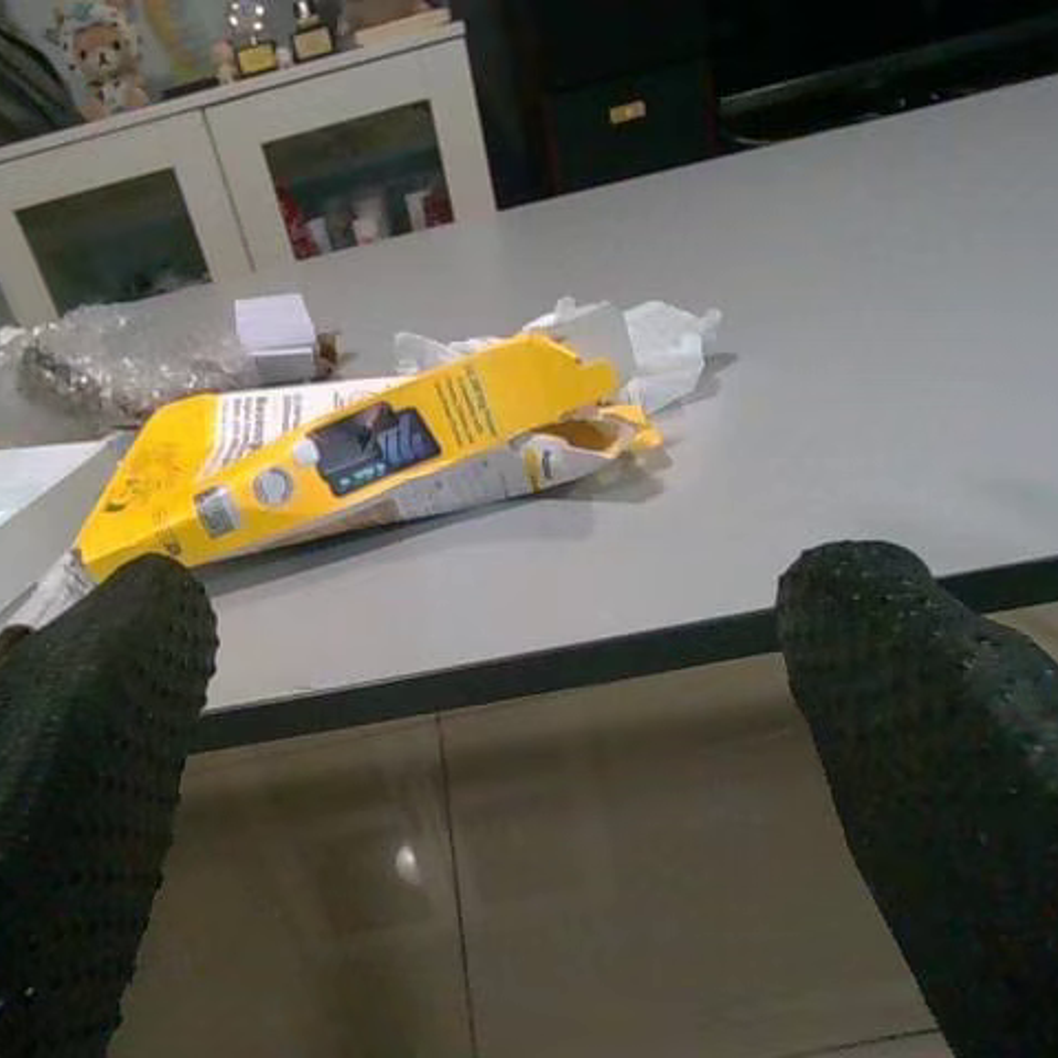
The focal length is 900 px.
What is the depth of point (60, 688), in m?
0.070
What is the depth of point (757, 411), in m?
0.365
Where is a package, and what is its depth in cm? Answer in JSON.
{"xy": [228, 474], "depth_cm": 32.0}
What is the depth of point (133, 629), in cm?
8.1
